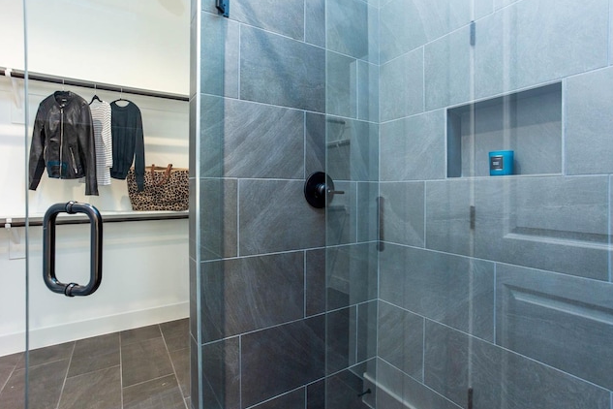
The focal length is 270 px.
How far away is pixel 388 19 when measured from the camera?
1.21 meters

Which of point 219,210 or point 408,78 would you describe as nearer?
point 219,210

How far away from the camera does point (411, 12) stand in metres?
1.16

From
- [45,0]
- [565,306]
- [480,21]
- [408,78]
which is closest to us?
[565,306]

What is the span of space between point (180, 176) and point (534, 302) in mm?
1778

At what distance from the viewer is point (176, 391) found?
138cm

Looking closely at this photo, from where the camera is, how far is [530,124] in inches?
34.9

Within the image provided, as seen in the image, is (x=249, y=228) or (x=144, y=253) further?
(x=144, y=253)

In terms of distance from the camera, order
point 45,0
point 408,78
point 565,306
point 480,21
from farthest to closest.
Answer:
point 45,0 > point 408,78 > point 480,21 > point 565,306

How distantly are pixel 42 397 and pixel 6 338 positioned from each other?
786 mm

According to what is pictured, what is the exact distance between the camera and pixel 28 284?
3.59 ft

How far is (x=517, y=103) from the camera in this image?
0.91 meters

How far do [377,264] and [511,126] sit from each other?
756 mm

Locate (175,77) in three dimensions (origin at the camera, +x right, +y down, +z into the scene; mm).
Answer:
(-806, -786, 1675)

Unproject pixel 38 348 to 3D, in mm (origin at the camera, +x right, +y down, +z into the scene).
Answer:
(-1295, 694, 1316)

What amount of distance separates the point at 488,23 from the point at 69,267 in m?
1.89

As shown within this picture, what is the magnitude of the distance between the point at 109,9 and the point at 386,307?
2.28 meters

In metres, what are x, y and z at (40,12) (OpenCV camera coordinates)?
(-1.43, -1.03, 1.46)

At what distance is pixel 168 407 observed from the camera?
1.30 meters

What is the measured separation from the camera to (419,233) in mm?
1161

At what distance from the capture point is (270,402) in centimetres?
105

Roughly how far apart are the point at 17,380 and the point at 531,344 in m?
2.43

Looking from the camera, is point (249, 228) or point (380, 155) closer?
point (249, 228)
